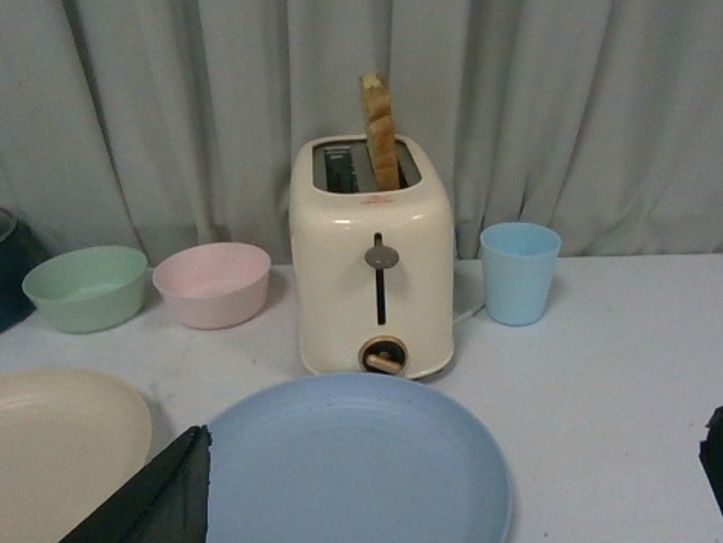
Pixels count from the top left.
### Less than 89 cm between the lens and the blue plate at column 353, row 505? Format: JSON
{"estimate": true}

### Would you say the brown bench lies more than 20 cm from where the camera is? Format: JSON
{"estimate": null}

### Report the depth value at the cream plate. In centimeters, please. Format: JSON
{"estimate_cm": 42.5}

